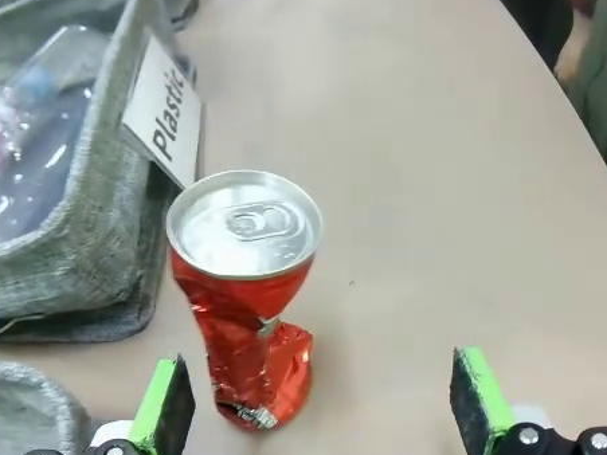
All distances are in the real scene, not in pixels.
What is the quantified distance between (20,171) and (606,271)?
1.379 feet

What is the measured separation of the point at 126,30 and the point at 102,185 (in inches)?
4.67

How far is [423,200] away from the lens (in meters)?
0.309

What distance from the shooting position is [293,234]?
0.519 ft

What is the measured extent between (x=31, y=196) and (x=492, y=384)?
345mm

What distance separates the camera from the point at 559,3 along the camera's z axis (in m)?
0.734

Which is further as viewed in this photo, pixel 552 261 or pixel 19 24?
pixel 19 24

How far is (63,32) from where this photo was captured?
14.00 inches

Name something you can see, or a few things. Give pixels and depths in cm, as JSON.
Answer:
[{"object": "can", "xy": [242, 294], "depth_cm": 15.0}]

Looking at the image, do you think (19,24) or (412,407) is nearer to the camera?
(412,407)

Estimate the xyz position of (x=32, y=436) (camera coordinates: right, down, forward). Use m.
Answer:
(-0.144, 0.111, 0.214)

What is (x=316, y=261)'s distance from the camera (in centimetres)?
29.0

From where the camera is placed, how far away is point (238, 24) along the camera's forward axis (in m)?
0.473

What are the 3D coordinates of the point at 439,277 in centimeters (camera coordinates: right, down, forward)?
(7.9, 2.9, 27.4)

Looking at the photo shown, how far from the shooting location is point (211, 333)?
0.561 ft

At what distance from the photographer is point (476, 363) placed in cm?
12.3

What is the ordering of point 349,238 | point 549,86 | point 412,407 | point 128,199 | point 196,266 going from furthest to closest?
point 549,86 → point 349,238 → point 128,199 → point 412,407 → point 196,266

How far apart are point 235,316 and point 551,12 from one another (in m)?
0.882
